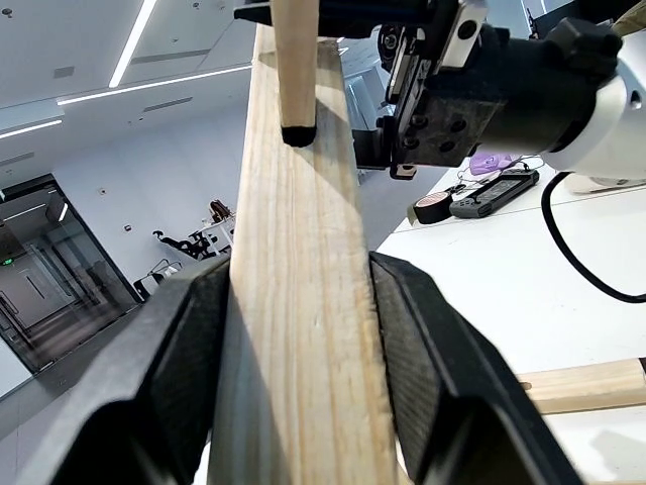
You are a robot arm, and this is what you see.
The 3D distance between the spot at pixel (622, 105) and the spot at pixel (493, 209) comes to 66.2 centimetres.
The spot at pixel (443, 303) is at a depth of 6.4 centimetres.
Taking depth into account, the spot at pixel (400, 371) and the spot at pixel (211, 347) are 4.3 centimetres apart.
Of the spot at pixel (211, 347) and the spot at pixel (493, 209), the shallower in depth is the spot at pixel (211, 347).
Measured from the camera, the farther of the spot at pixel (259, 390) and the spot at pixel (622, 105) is the spot at pixel (622, 105).
